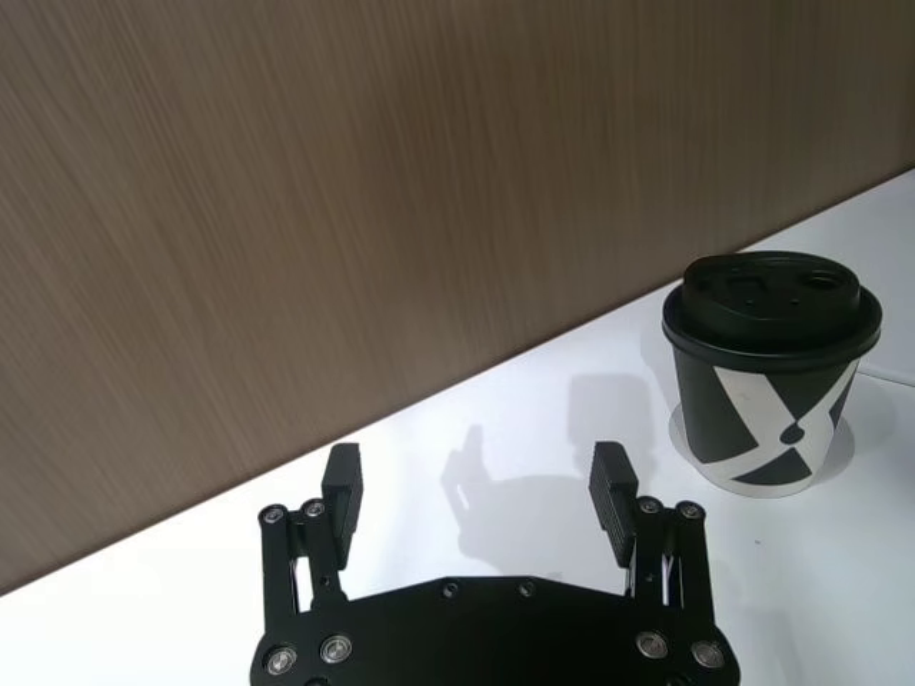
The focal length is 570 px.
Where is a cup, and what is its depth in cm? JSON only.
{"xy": [771, 372], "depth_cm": 22.6}
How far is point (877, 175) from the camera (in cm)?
58.4
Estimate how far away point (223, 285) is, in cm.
32.8
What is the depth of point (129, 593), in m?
0.28
